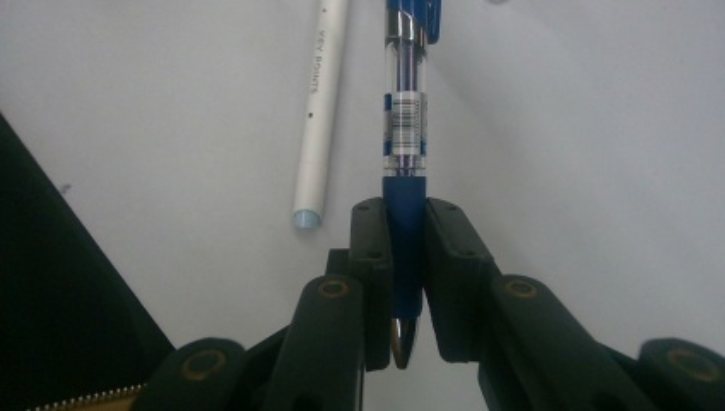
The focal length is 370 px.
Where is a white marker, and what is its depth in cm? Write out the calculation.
Pixel: (308, 209)
Edge pixels: (307, 112), (334, 115)
Size in the image = sqrt((334 - 307)**2 + (115 - 112)**2) = 27 px
True size ~ 1.2 cm
Distance from the camera = focal length * true size / size in the image = 370 * 1.2 / 27 = 16.4 cm
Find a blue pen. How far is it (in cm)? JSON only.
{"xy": [409, 67], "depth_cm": 8.2}
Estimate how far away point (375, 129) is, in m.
0.17
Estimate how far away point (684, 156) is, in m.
0.17
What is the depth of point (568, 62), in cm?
17.5
